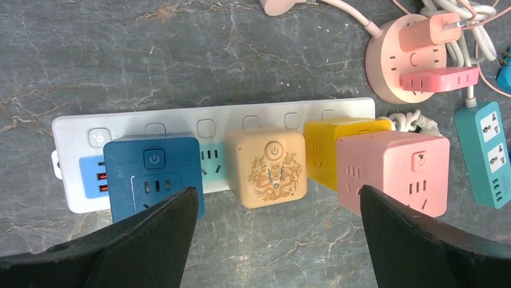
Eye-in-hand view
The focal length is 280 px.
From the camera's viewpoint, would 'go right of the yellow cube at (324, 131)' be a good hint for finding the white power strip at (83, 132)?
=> no
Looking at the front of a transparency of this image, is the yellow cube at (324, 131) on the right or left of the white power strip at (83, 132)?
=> right
